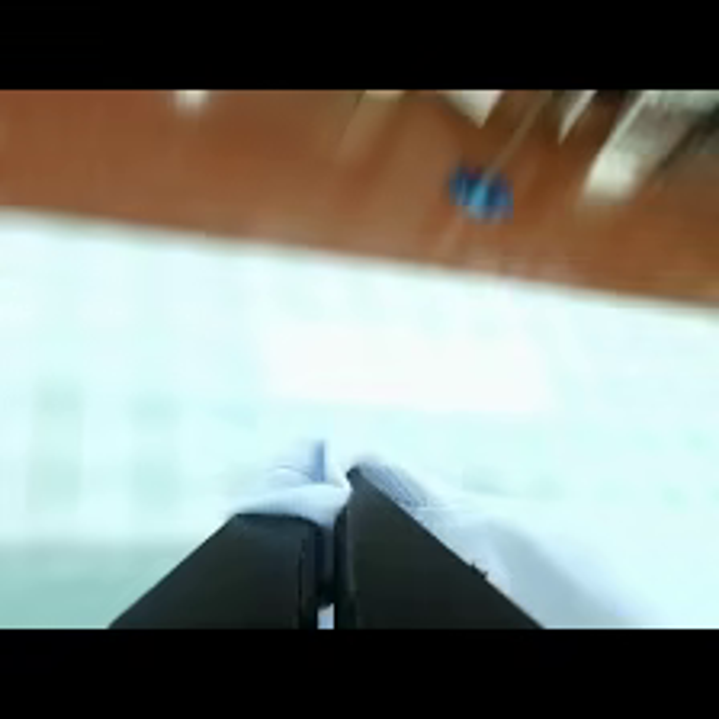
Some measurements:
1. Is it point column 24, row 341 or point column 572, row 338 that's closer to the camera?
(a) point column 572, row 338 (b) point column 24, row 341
(b)
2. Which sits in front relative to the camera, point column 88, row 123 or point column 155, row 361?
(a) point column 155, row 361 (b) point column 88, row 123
(a)
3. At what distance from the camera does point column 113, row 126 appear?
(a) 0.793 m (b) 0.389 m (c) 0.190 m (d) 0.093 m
(a)
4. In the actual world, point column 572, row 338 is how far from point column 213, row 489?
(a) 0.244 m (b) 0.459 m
(b)
